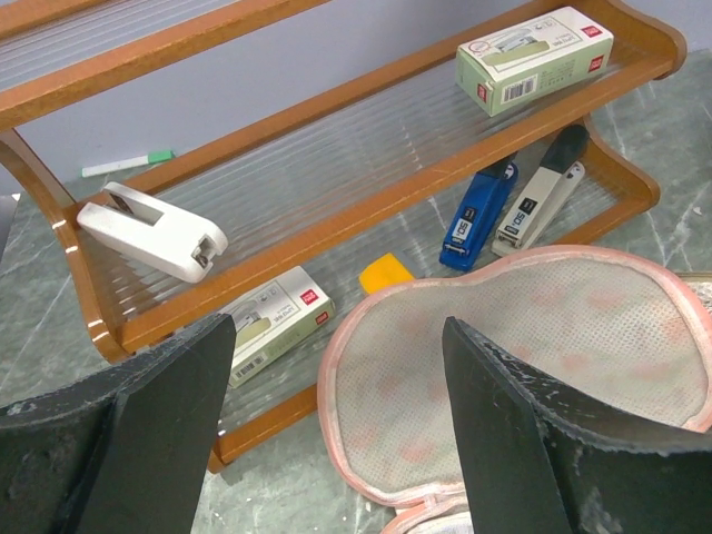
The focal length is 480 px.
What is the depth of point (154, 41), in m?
0.22
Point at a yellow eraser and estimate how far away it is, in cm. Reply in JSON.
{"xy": [386, 273], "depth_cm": 44.7}
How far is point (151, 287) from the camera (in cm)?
31.3
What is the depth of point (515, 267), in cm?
41.2
